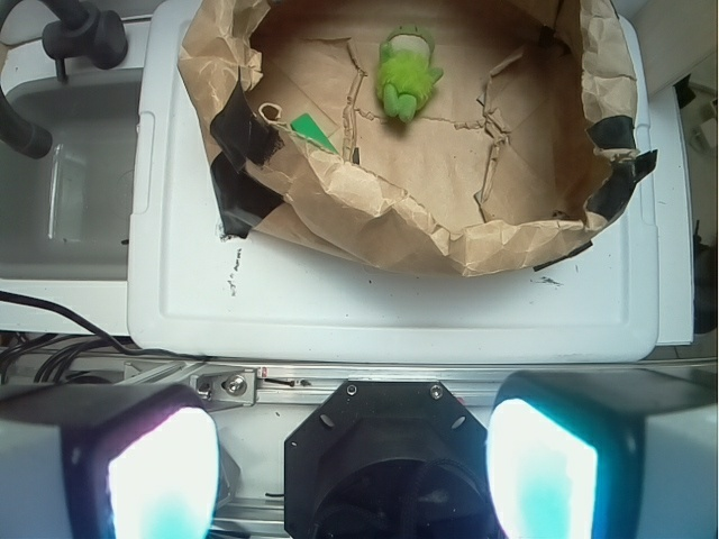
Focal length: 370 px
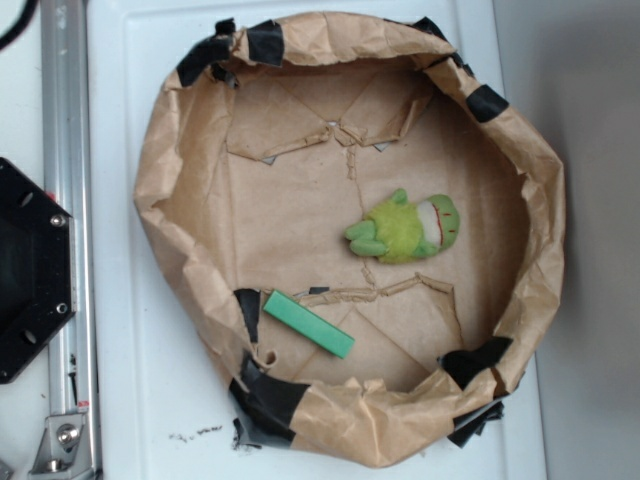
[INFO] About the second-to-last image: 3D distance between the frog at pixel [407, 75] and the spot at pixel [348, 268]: 6.1 in
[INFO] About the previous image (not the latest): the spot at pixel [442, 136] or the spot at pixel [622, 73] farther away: the spot at pixel [442, 136]
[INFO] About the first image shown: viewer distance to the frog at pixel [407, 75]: 10.8 in
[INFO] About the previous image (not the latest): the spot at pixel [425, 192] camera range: 11.4 in
